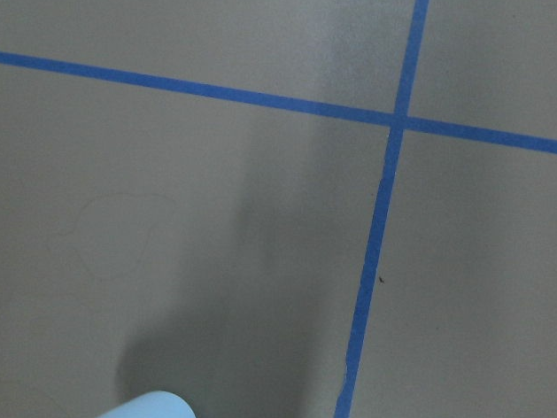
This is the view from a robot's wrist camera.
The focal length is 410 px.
Q1. Determine the distance from the spot at pixel [536, 137] to the spot at pixel [541, 177]. In cm, please.
A1. 2.9

Q2. The spot at pixel [421, 58] is how far from the camera (cm)?
A2. 30.7

Q3. Checking: how far is the spot at pixel [541, 177] from my camera right now (cm)?
A3. 29.1

